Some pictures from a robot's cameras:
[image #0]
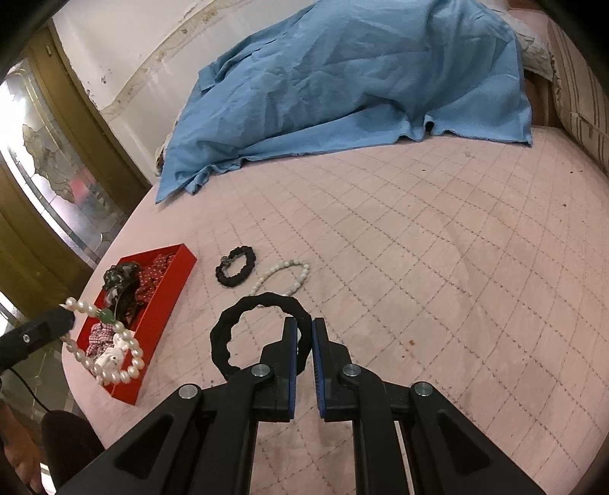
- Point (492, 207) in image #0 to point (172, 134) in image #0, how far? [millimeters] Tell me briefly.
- About 899 mm.
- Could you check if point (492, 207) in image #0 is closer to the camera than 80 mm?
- Nope
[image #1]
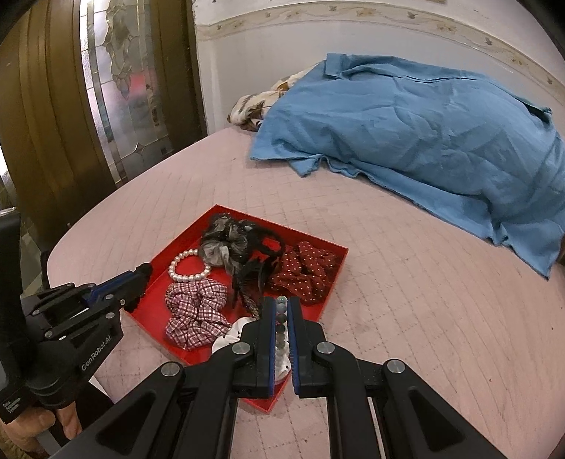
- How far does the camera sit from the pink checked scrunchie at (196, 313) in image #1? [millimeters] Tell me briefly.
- About 231 mm.
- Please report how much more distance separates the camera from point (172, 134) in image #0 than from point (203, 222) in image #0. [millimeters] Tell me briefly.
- Close to 242 mm.
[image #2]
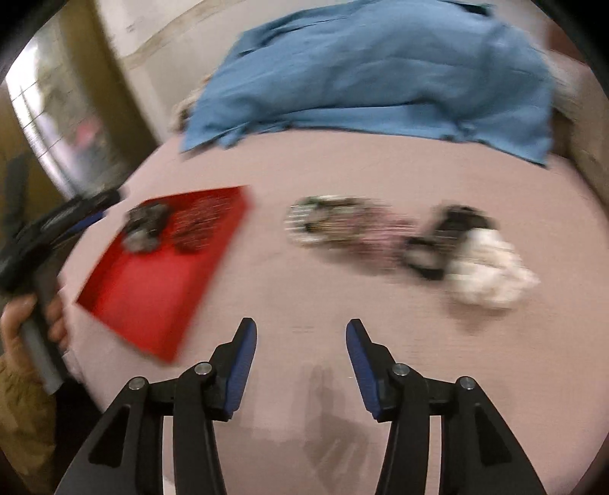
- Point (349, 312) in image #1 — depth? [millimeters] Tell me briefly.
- Point (349, 312) in image #1 sits about 272 mm away.
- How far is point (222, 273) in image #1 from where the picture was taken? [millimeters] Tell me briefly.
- I'd say 310 mm.
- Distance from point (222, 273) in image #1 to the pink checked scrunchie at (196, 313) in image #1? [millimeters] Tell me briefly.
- Around 86 mm, point to point.
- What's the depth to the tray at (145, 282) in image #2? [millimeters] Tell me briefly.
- The camera is 266 mm from the tray at (145, 282) in image #2.
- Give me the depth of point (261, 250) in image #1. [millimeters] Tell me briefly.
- Point (261, 250) in image #1 sits about 294 mm away.
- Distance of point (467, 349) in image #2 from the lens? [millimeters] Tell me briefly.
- Point (467, 349) in image #2 sits about 147 mm away.
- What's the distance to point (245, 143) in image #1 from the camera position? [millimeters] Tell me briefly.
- About 692 mm from the camera.
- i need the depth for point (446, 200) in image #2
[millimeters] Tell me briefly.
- About 251 mm.
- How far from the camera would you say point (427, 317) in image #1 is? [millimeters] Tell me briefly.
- Around 257 mm.
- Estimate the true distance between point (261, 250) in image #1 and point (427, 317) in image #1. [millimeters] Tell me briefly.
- roughly 255 mm
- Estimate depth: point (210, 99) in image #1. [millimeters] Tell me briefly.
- About 1056 mm.
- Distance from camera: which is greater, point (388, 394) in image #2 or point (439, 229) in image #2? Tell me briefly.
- The more distant is point (439, 229) in image #2.
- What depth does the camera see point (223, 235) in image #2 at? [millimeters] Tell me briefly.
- 250 mm, roughly.
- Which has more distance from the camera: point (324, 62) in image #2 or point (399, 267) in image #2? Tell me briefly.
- Point (324, 62) in image #2 is deeper.
